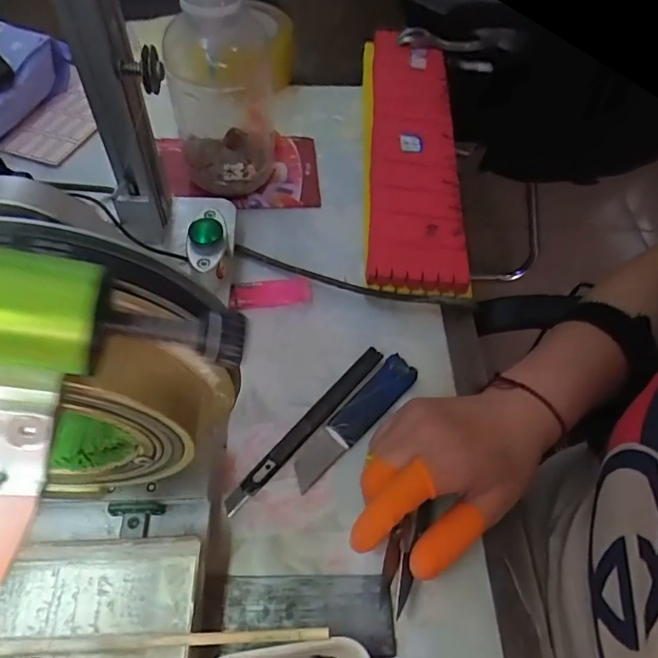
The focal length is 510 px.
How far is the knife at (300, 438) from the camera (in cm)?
32.4
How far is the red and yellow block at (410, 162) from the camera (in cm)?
45.5
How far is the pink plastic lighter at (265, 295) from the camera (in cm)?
37.9
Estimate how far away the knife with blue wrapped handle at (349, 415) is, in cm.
32.7
